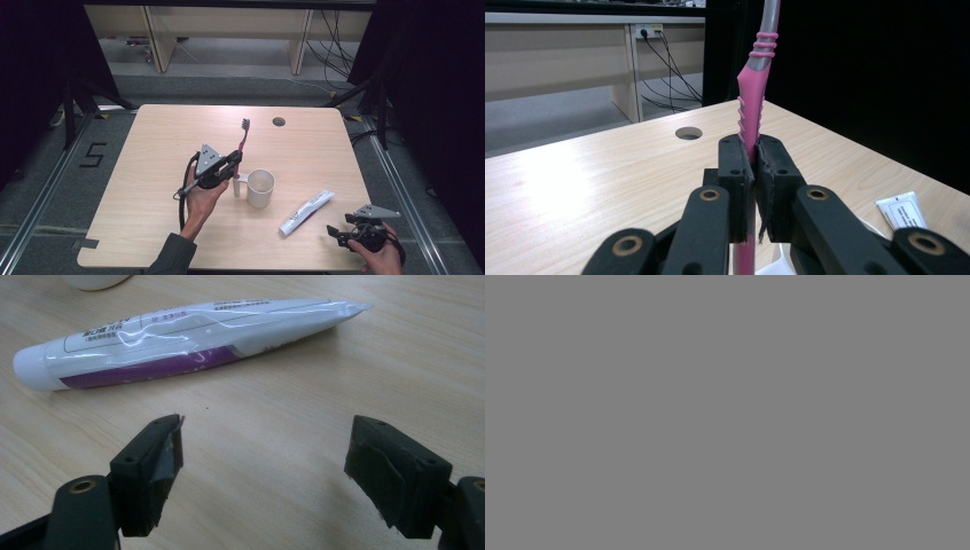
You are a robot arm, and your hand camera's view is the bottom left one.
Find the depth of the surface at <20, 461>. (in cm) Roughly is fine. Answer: 14 cm
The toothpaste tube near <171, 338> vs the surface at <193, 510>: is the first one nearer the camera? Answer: No
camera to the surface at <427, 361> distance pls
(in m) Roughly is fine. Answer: 0.14 m
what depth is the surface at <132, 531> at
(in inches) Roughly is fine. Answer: 3 in
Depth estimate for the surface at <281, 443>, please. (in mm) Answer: 132 mm
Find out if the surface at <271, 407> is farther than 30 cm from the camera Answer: No
